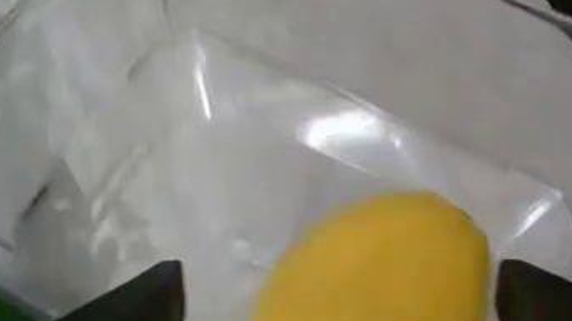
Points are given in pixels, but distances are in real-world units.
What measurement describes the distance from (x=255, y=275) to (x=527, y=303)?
0.143 meters

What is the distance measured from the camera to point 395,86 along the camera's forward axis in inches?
10.50

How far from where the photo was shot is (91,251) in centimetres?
22.4

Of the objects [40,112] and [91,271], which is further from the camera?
[40,112]

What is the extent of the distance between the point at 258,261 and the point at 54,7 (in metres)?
0.165

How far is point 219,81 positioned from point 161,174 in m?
0.055

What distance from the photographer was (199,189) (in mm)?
238

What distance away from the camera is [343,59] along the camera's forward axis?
10.71 inches

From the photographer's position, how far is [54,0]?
0.276 meters

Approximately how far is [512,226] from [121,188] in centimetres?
17.4

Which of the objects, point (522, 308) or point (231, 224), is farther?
point (231, 224)

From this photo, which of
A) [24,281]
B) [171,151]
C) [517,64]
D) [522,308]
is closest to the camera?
[522,308]

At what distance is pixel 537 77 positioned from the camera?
0.900 ft

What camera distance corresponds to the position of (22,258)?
221mm

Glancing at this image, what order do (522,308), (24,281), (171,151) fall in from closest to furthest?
(522,308)
(24,281)
(171,151)

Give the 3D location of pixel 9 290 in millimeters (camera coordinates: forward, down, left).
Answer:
(214, 52, 111)

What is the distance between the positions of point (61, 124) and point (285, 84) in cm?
10.5

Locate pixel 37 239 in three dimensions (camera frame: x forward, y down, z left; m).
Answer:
(0.224, 0.033, 0.104)

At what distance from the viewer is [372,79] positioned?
0.878ft

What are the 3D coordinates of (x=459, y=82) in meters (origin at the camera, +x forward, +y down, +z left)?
(0.270, -0.038, -0.086)

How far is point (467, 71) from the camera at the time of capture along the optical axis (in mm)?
273

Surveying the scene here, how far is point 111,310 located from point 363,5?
24.0 centimetres

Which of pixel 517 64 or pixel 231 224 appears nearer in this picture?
pixel 231 224
